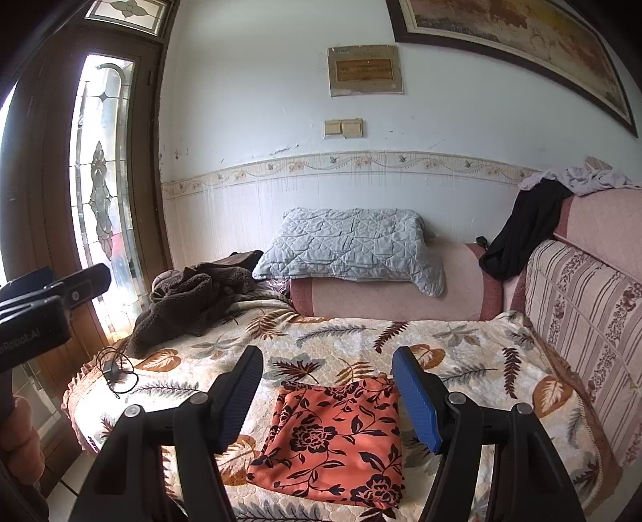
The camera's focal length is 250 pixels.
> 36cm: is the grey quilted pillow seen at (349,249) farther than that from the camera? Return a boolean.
true
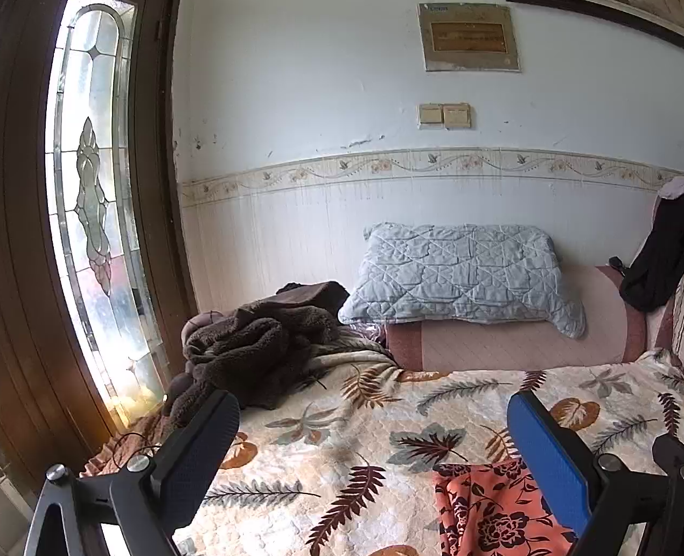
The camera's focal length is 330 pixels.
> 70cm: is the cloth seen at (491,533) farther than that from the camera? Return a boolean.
false
